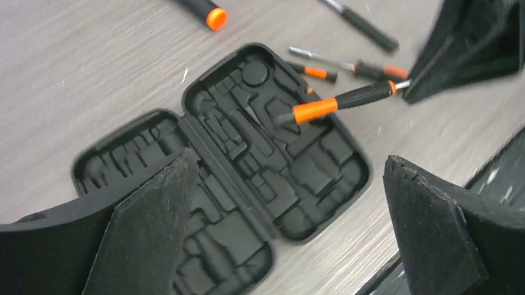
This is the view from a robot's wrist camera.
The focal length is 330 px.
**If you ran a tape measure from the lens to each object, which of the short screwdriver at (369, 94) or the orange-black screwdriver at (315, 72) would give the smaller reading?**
the short screwdriver

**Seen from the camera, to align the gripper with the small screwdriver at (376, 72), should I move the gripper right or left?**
right

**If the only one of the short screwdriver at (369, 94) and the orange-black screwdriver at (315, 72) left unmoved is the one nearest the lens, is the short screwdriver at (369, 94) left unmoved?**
yes

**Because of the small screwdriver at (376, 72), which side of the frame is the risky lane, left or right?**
right

